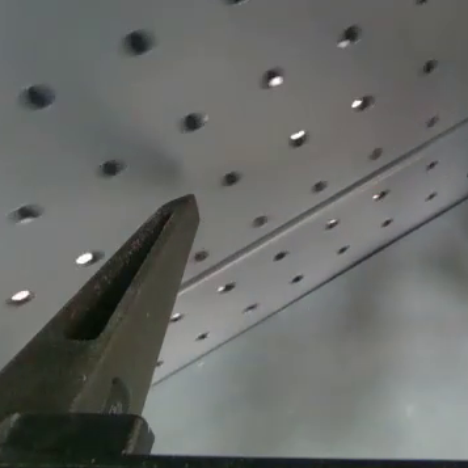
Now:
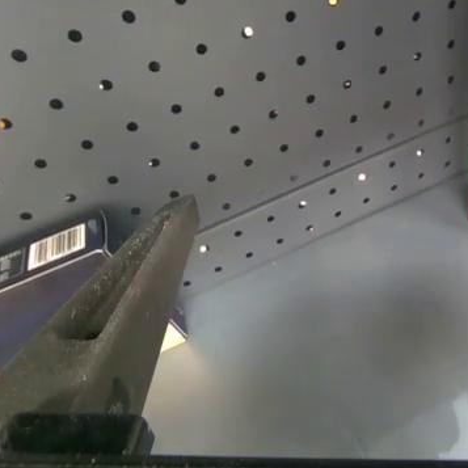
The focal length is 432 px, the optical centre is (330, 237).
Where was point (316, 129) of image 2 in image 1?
[221, 173]
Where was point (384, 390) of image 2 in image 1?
out of view
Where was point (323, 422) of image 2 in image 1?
out of view
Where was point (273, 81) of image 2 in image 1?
[76, 103]
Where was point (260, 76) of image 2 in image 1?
[37, 95]
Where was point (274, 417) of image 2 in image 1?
out of view
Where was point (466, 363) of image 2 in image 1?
out of view
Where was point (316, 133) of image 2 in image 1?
[224, 179]
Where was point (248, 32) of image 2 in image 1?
out of view
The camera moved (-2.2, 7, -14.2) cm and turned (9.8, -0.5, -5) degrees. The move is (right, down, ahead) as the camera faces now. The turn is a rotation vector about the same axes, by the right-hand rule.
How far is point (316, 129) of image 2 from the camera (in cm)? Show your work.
In image 1: (221, 173)
Lens distortion: small
Corrected for the turn = (221, 173) rotated by (-9.8, 0.5, 5) degrees = (229, 238)
Shift in y = 238 - 129 = 109 px
Pixels from centre = 238 - 237 = 1 px
Depth = (focal length * move down - pixels from centre * move ahead) / shift = (432 * 7 - 1 * (-14.2)) / 109 = (3024 - (-14.2)) / 109 = 3038.2 / 109 = 27.9 cm
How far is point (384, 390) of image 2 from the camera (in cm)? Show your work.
In image 1: out of view, so can't triangulate
Estimated depth ≈ 25.4 cm
